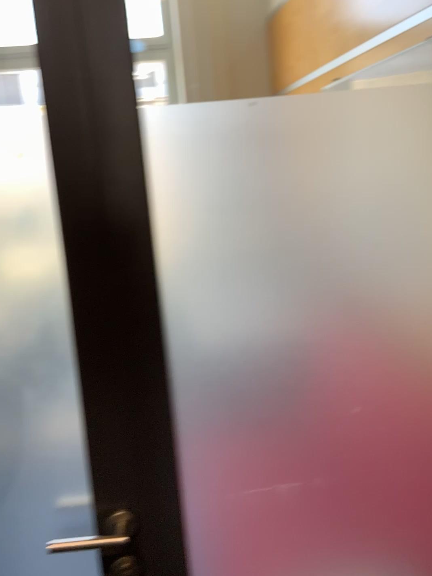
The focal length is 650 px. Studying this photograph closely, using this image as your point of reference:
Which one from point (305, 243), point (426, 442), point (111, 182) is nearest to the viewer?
point (111, 182)

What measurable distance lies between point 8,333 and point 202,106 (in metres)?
0.51

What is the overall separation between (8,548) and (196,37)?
165 inches

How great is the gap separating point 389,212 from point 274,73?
3571mm

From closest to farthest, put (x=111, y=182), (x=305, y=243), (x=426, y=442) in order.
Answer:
(x=111, y=182) < (x=305, y=243) < (x=426, y=442)

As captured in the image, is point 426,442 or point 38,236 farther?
point 426,442

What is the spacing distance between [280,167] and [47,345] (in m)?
0.51

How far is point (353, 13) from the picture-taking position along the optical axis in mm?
2898

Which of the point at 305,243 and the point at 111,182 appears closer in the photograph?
the point at 111,182

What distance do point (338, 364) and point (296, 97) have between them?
0.48m

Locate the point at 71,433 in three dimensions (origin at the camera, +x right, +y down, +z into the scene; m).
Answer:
(-0.26, 0.26, 1.17)

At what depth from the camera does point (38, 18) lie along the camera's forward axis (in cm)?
102

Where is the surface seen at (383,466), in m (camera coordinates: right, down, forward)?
(0.31, 0.34, 1.23)

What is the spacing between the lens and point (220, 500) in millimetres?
1200

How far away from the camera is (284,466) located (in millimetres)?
1203

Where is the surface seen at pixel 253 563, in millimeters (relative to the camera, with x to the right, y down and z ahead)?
(70, 515, 1231)

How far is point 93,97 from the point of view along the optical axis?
103 centimetres

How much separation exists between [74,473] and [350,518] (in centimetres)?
52

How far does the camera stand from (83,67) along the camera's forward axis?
1026 mm

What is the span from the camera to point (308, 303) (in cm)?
116

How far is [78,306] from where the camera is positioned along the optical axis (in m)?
1.11

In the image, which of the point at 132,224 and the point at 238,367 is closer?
the point at 132,224

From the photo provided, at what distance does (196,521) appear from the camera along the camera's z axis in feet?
3.92
